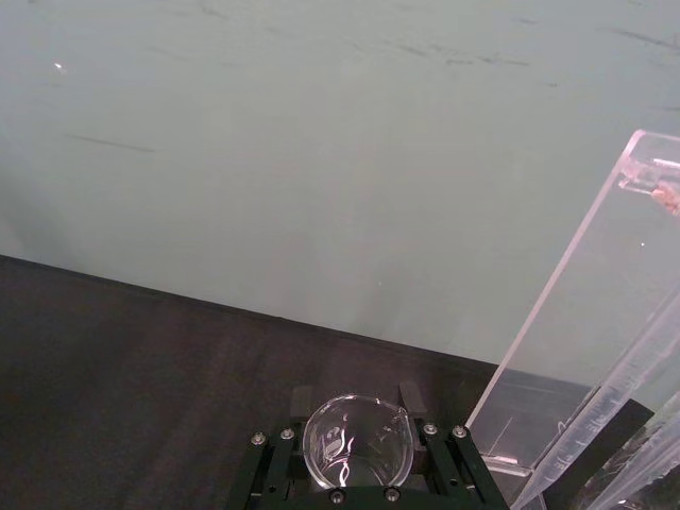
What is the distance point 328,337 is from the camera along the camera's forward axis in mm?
295

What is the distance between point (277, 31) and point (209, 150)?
0.16 meters

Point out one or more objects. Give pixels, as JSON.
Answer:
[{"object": "tall clear acrylic rack", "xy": [573, 351]}, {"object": "small glass beaker", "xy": [357, 443]}]

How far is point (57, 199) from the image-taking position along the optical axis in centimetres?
58.5

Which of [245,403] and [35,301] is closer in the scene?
[245,403]

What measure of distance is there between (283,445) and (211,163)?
450mm

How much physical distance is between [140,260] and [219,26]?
365 millimetres

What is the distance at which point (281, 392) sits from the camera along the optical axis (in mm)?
251

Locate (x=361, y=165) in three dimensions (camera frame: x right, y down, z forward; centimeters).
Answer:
(2.7, -10.6, 49.1)

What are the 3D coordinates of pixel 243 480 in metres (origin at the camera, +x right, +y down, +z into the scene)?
(-0.027, 0.064, 0.118)

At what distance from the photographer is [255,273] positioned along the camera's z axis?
615 mm

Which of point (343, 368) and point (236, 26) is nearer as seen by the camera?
point (343, 368)

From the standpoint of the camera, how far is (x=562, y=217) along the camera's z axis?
1.603 feet

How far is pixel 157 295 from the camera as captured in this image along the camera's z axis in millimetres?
297

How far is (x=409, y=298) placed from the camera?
59.5 centimetres

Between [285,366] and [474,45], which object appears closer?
[285,366]

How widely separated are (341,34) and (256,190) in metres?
0.21

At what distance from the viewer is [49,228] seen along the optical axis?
2.029 feet
